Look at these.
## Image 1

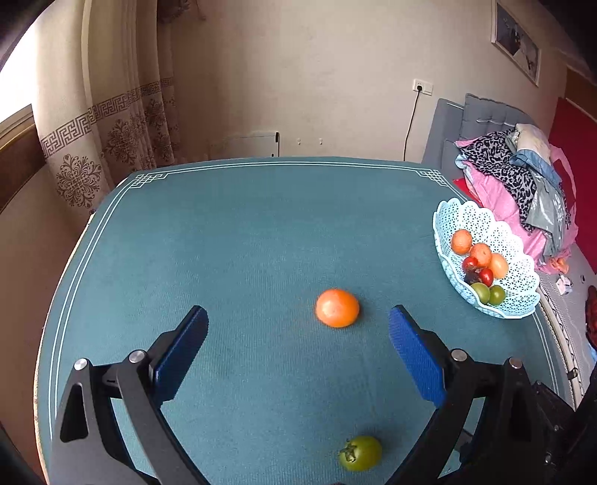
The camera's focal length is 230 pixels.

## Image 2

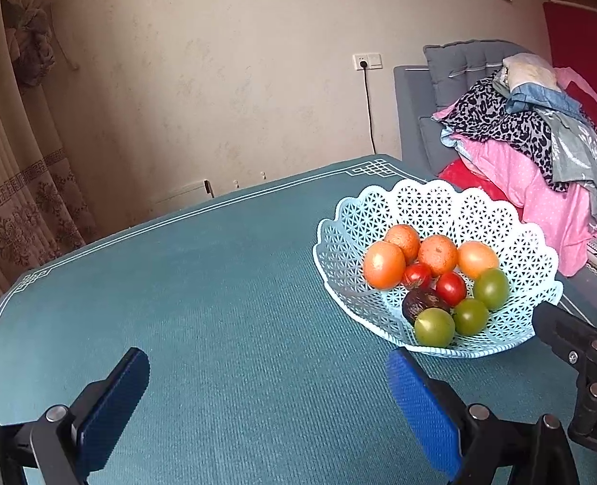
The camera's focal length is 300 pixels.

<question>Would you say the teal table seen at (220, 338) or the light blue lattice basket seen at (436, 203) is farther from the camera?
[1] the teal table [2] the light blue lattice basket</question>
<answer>2</answer>
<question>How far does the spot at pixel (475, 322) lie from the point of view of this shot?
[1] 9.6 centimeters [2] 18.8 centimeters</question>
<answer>2</answer>
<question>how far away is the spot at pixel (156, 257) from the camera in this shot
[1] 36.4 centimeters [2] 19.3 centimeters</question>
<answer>1</answer>
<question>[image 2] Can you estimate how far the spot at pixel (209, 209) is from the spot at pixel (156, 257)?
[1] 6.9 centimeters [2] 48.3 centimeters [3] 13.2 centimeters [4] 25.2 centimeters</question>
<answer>3</answer>
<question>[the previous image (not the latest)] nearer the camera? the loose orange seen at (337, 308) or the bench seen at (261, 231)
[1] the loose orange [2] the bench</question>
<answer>1</answer>
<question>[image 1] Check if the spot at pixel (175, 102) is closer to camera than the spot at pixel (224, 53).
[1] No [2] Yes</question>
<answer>1</answer>
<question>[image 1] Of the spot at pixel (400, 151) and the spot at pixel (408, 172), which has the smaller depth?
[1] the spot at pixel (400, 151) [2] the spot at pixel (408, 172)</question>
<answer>2</answer>
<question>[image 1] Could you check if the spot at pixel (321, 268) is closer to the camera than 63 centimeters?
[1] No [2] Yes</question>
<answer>2</answer>
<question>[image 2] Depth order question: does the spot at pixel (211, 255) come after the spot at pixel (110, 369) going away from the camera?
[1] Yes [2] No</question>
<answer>1</answer>
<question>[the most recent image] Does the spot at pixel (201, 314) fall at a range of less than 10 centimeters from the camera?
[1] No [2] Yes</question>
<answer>1</answer>
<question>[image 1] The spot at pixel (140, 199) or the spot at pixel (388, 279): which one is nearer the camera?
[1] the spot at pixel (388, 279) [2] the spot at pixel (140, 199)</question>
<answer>1</answer>
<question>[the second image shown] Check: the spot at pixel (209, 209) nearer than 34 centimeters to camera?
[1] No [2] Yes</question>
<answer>1</answer>
